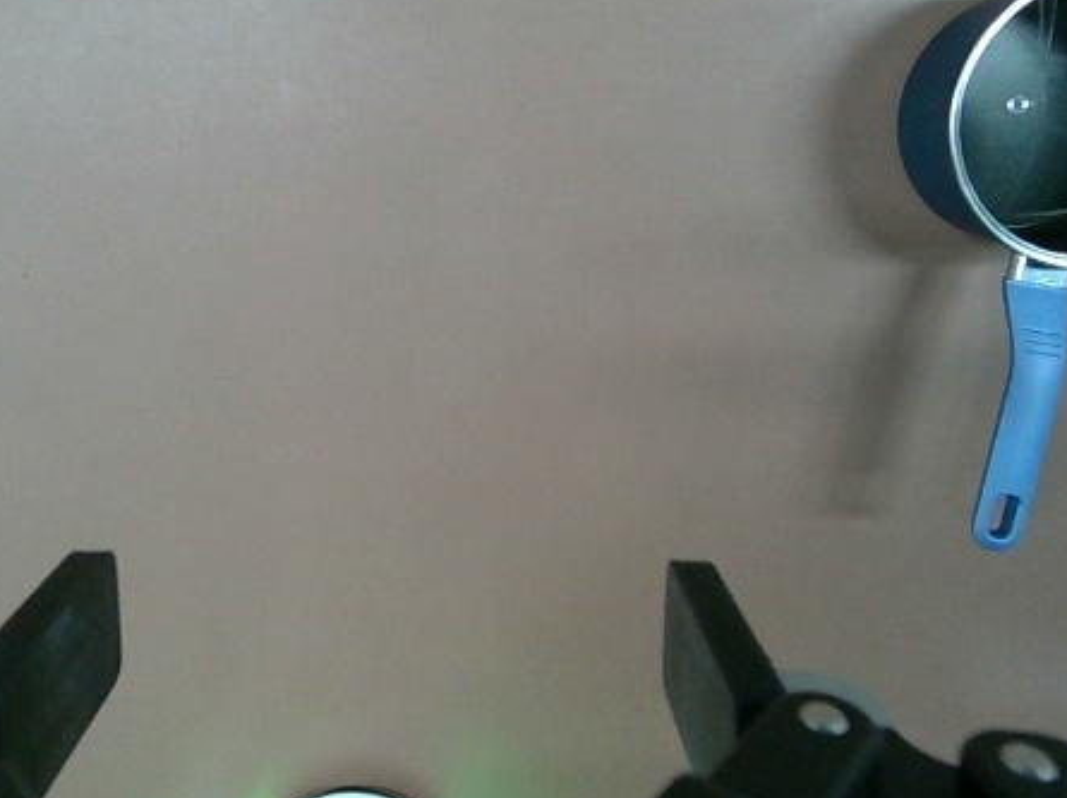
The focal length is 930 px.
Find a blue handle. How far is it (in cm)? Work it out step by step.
Location: (1037, 293)
Edge pixels: (1006, 549), (1043, 269)
Size in pixels = √((1043 − 1006)² + (549 − 269)²) = 282 px
Physical size ≈ 16.9 cm
Distance = focal length × physical size / size in pixels = 930 × 16.9 / 282 = 55.7 cm
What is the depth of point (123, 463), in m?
0.67
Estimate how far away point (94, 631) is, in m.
0.14
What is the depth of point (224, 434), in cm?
65.9
